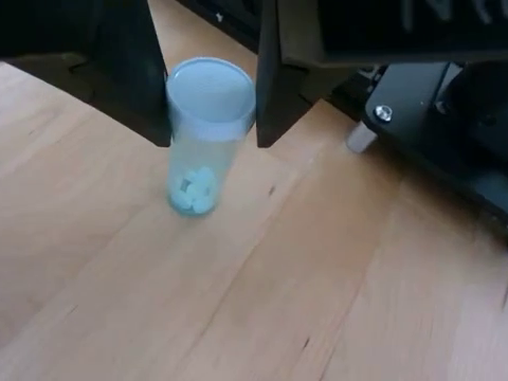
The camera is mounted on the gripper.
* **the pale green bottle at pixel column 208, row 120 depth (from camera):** 9.1 cm
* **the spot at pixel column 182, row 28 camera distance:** 19.9 cm
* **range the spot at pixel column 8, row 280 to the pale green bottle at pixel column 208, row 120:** 8.9 cm
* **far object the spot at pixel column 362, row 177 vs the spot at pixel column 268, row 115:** the spot at pixel column 362, row 177
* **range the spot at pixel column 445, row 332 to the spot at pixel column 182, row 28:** 20.8 cm
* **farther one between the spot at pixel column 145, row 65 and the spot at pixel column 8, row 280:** the spot at pixel column 8, row 280
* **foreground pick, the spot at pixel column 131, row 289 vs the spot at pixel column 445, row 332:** the spot at pixel column 131, row 289
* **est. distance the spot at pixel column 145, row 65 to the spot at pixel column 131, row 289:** 8.0 cm
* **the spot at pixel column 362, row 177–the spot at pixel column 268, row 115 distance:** 11.5 cm
